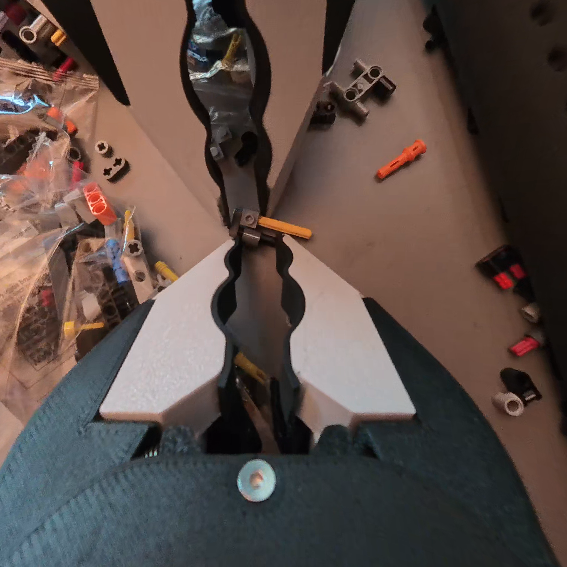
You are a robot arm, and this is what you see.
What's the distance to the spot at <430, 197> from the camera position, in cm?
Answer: 15.3
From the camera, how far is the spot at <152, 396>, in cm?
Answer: 6.5
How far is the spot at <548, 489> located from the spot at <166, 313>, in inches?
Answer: 7.1
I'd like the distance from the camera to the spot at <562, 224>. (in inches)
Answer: 5.1
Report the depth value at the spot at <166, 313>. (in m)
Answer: 0.086
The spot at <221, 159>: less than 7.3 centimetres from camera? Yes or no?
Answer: No
